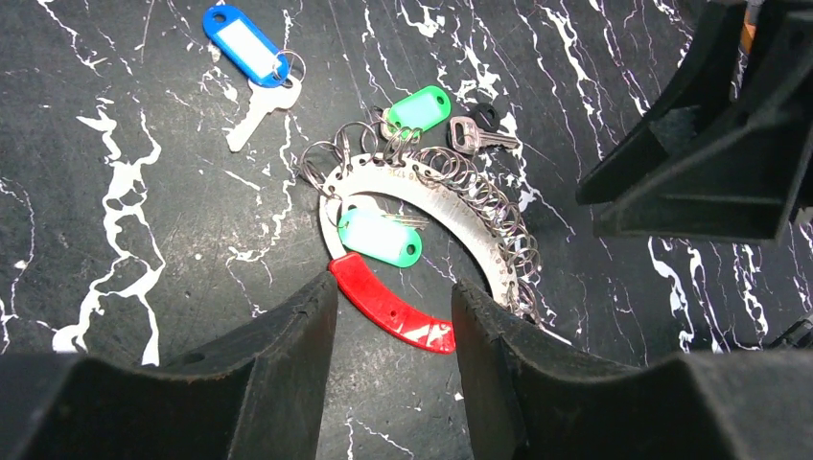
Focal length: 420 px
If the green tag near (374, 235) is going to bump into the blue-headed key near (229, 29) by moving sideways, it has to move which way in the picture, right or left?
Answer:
left
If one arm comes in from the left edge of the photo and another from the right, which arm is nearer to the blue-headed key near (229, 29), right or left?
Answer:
left
